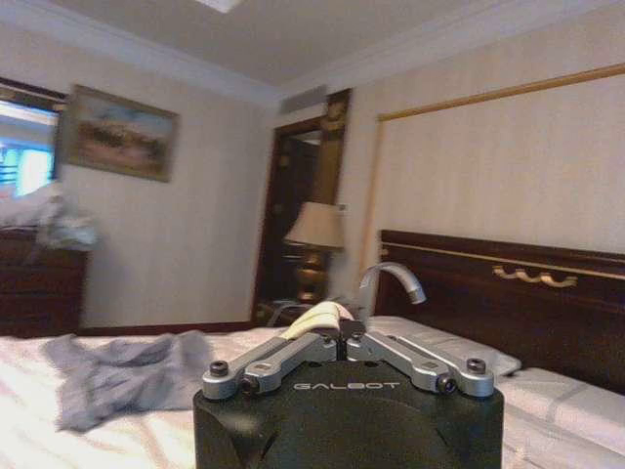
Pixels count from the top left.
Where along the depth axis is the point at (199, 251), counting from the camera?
about 11.9 ft

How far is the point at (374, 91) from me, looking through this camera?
about 9.2 ft

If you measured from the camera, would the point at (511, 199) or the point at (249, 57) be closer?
the point at (511, 199)

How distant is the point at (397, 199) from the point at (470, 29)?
about 3.5 ft

